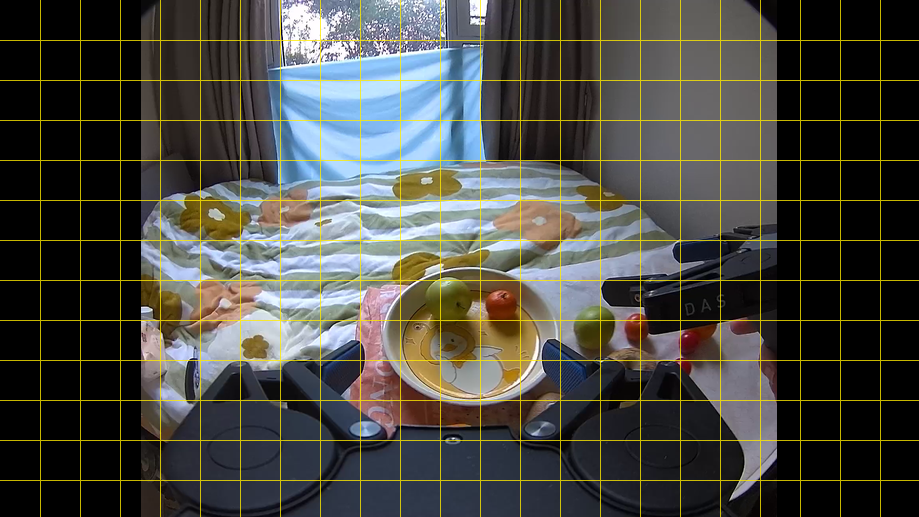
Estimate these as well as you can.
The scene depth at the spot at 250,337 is 0.547 m.
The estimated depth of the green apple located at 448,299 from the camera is 0.342 m.
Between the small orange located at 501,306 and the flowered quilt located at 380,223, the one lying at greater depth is the flowered quilt.
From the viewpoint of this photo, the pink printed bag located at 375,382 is 0.297 m away.
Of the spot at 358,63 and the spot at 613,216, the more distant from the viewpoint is the spot at 358,63.
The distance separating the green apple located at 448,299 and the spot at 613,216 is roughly 0.864 m.
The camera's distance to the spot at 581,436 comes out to 0.056 m.
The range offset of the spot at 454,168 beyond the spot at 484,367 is 0.941 m.
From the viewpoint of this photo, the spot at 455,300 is 0.344 m away.
